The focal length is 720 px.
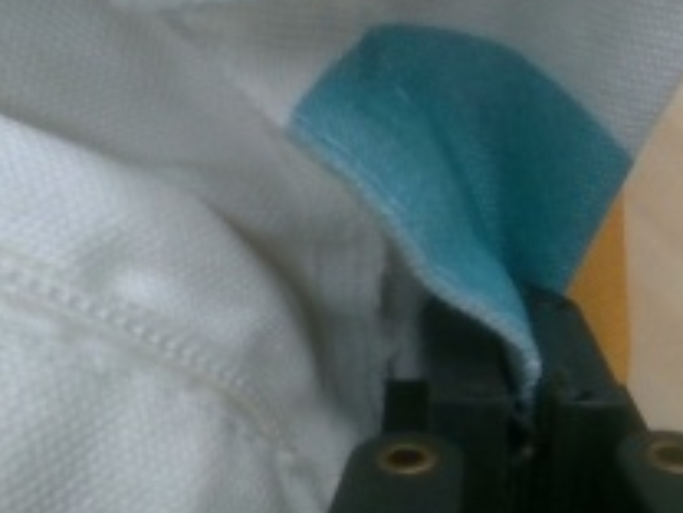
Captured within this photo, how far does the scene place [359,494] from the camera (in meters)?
0.065

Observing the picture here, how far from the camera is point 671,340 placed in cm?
12.7

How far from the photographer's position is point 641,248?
5.24 inches

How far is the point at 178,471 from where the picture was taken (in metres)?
0.087

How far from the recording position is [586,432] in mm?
73

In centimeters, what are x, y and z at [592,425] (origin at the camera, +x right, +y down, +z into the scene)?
(2.7, 1.8, 7.2)

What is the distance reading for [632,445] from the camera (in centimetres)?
6.9

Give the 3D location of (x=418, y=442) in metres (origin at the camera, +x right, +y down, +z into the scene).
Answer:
(0.008, 0.019, 0.072)

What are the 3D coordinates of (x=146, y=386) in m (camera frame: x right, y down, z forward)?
(-0.023, 0.016, 0.088)

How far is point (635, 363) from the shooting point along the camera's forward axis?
0.127 meters

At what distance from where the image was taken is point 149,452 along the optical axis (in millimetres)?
87

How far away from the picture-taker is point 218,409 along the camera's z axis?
90mm
